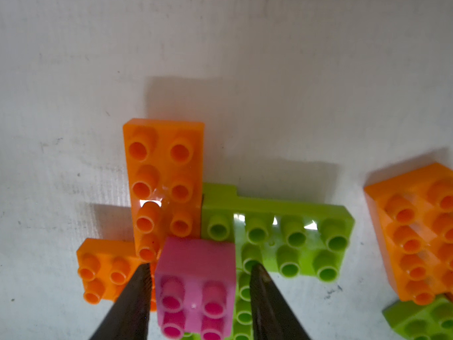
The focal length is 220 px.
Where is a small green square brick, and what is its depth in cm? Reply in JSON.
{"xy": [294, 236], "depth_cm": 9.6}
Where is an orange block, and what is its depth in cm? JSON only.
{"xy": [413, 202], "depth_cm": 10.1}
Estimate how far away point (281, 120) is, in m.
0.103
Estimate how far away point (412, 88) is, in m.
0.095
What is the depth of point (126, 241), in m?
0.120
